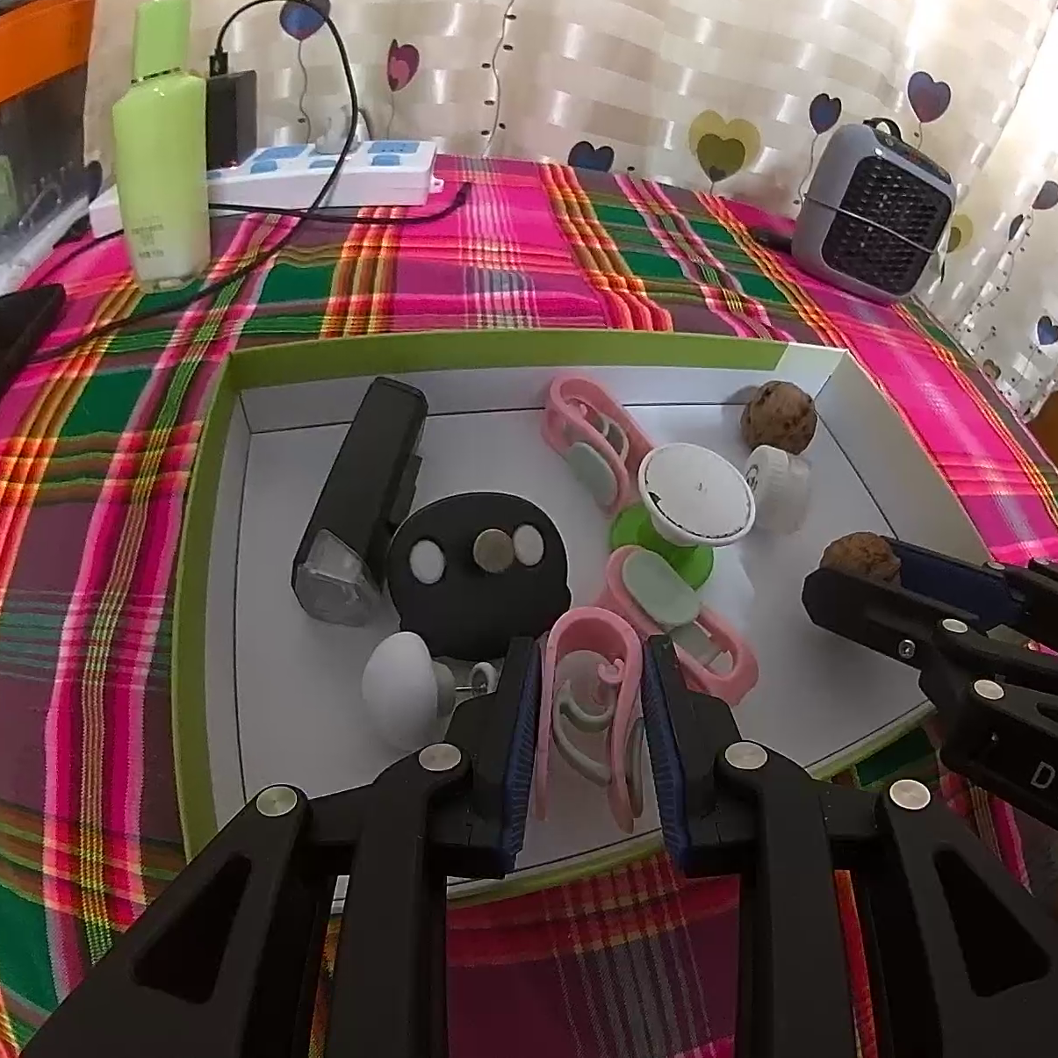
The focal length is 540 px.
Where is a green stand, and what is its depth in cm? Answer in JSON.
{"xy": [694, 562], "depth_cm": 14.9}
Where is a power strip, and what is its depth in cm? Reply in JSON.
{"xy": [386, 174], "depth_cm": 26.3}
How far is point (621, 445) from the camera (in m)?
0.17
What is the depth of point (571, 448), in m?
0.17
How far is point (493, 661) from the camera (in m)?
0.13
